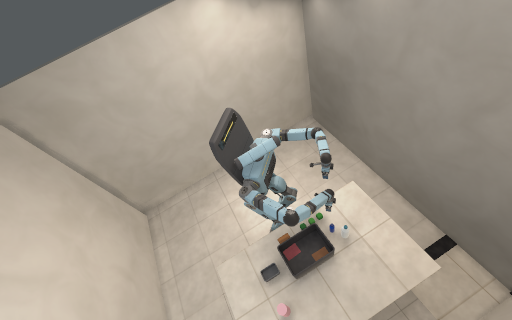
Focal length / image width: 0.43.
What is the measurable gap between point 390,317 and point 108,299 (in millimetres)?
2572

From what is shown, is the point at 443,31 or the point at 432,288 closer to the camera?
the point at 443,31

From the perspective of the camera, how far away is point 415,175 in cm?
236.8

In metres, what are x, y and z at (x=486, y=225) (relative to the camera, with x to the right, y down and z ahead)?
(1.898, 0.539, 1.917)

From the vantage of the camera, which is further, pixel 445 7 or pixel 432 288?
pixel 432 288

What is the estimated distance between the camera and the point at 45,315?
152.0cm

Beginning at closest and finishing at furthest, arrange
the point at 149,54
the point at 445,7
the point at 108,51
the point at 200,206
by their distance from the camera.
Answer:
1. the point at 445,7
2. the point at 108,51
3. the point at 149,54
4. the point at 200,206

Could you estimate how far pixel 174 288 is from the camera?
2847 millimetres

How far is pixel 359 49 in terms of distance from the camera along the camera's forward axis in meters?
2.137

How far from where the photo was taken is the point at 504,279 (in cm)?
205.0

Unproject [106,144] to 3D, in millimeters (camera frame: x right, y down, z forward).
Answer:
(-1702, -176, 2650)

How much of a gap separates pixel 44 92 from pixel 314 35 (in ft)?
8.966

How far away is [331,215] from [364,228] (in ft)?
0.916

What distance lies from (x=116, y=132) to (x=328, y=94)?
2.608 m

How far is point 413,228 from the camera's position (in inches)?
100.37

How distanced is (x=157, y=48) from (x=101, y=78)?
1.962 ft

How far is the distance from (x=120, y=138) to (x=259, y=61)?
6.150ft

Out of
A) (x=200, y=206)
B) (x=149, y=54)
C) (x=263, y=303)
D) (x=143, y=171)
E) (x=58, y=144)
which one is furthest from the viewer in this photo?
(x=200, y=206)

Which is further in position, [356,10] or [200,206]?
[200,206]

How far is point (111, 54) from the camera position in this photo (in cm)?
212.1

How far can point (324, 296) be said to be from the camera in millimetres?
1745

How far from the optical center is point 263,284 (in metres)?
1.901

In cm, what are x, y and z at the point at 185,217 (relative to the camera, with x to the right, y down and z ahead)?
(-103.0, 84.0, 340.1)
